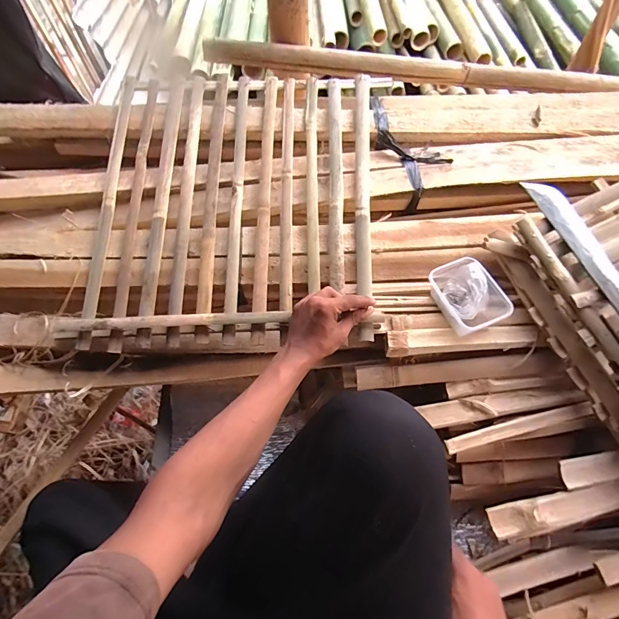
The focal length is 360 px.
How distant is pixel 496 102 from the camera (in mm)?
693

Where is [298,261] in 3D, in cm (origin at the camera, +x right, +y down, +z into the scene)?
(-1.9, -7.7, 57.6)

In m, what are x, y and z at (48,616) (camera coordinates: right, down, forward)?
(-0.161, 0.190, 0.226)

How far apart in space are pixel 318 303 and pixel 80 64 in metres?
1.58

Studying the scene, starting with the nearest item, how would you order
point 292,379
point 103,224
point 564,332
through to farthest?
1. point 292,379
2. point 564,332
3. point 103,224

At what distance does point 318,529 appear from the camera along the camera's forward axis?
0.994 ft

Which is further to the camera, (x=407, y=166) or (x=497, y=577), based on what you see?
(x=407, y=166)

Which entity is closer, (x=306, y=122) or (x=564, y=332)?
(x=564, y=332)

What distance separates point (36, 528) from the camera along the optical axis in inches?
20.06

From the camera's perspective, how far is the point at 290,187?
0.59 metres

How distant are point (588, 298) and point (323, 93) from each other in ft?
1.79

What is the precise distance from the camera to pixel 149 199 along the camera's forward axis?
607 millimetres

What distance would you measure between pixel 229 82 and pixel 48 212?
1.271ft

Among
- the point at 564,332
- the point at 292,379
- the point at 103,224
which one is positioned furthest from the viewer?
the point at 103,224

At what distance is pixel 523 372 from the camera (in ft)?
1.74

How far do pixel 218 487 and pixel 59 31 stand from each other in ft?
5.52

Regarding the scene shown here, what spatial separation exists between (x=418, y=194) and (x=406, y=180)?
0.03 metres

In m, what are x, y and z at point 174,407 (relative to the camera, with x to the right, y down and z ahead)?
(-0.228, 0.165, 0.613)

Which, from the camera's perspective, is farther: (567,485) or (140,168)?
(140,168)

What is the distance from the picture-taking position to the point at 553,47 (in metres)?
1.55

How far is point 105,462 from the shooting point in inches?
38.44

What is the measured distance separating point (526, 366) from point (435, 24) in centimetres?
158.7

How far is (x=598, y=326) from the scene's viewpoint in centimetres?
47.8
